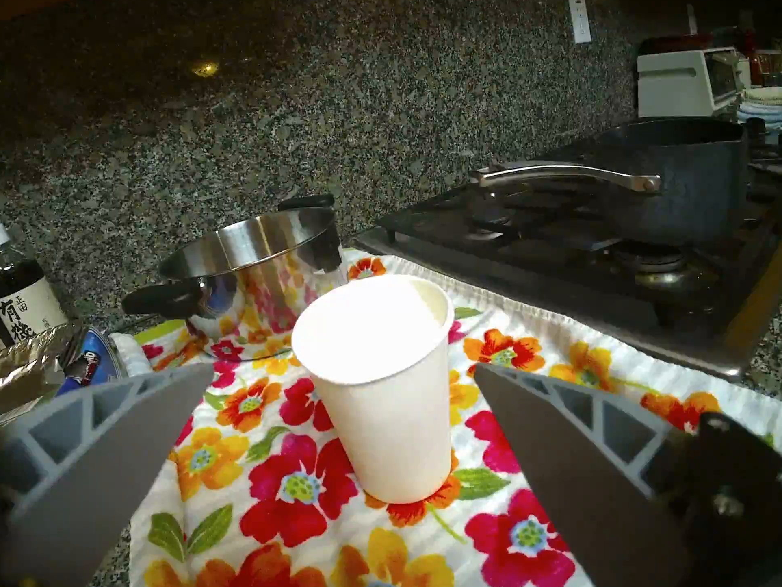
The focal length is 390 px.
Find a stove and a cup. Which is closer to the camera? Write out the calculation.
Stove: at (536, 242), depth ~ 43.8 cm
Cup: at (369, 340), depth ~ 23.1 cm
Depths: 23.1 < 43.8
Answer: cup
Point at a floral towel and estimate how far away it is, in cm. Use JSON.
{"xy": [265, 559], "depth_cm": 19.6}
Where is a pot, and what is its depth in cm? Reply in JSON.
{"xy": [243, 281], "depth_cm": 33.5}
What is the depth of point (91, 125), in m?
0.49
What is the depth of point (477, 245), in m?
0.47
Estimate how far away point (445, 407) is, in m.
0.20
